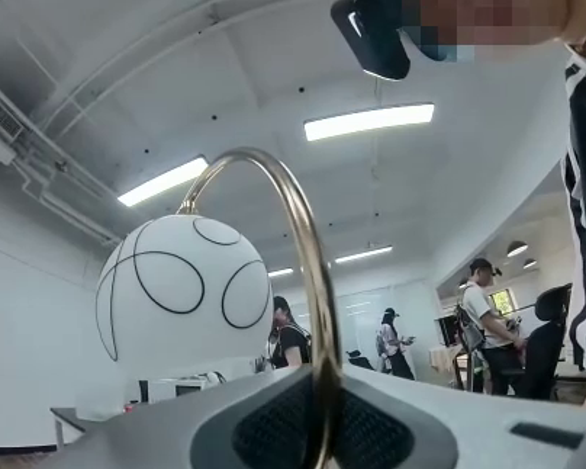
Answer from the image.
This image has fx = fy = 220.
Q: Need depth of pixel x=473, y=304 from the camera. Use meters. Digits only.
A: 1.32
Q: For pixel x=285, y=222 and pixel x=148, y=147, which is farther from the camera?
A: pixel x=285, y=222
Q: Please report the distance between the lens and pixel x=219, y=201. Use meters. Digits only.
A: 3.73
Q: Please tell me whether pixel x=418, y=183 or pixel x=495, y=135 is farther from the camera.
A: pixel x=418, y=183
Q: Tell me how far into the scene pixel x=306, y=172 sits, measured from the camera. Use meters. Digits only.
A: 3.40
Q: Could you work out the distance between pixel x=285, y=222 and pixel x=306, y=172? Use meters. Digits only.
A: 1.40
